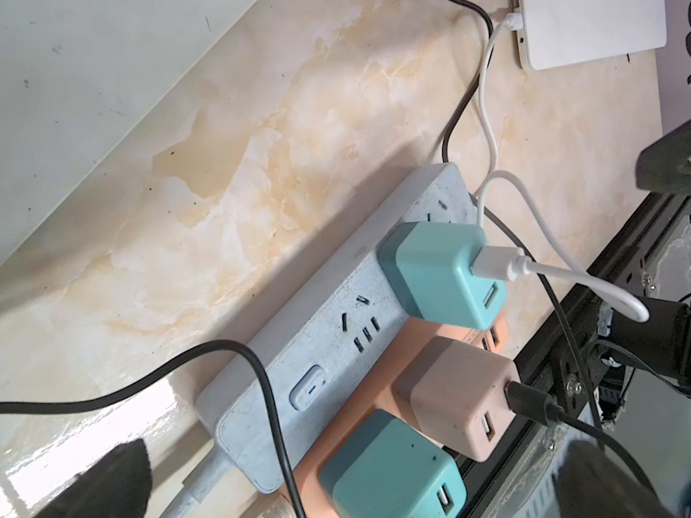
Query: distance from fingertips to the teal adapter at (392, 483)? Report lengths in centimetres. A rough figure will do. Format: JSON
Result: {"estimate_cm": 9}
Query: distance from fingertips to the grey power strip at (327, 334)? Report lengths in centimetres. A rough figure will do. Format: JSON
Result: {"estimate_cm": 9}
